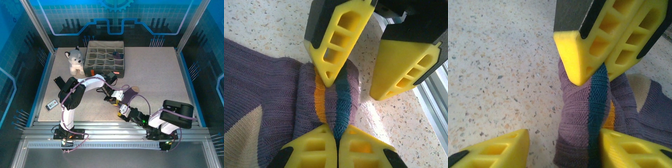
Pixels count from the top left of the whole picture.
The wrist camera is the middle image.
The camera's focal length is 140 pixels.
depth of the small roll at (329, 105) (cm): 8.5
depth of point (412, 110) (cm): 15.1
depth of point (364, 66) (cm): 14.9
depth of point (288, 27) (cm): 13.8
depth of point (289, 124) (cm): 9.9
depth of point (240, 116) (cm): 10.7
